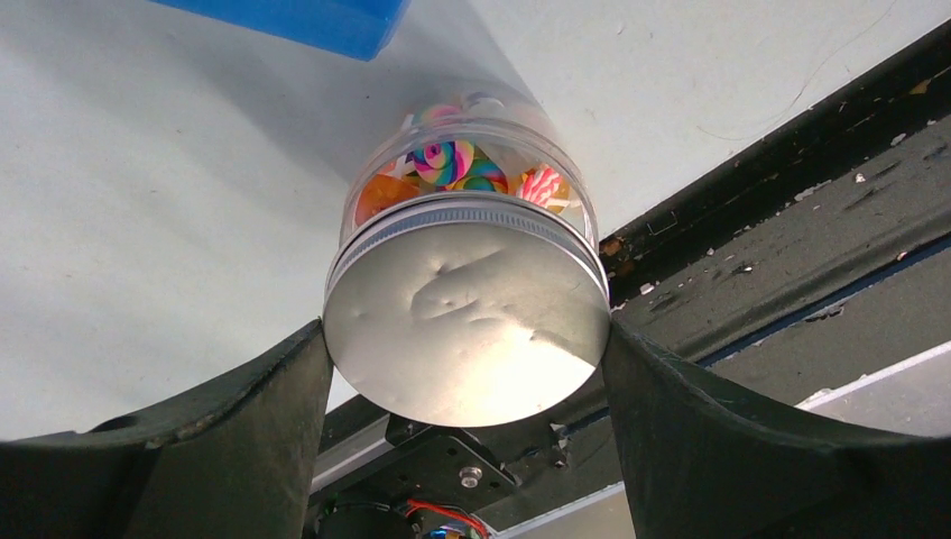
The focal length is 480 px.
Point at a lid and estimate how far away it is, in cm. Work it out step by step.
Location: (467, 311)
Endpoints: (325, 308), (608, 308)
Span in the image = 608 - 325 = 283 px
True span: about 7.5 cm
Distance = focal length * true span / span in the image = 480 * 7.5 / 283 = 12.7 cm
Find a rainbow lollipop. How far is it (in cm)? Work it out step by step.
Location: (444, 160)
Endpoints: (419, 173), (474, 152)
Span in the image = sqrt((474 - 419)^2 + (173 - 152)^2) = 59 px
True span: about 1.9 cm
Distance = focal length * true span / span in the image = 480 * 1.9 / 59 = 15.5 cm
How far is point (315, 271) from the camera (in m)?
0.230
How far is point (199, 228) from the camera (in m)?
0.219
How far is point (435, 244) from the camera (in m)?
0.116
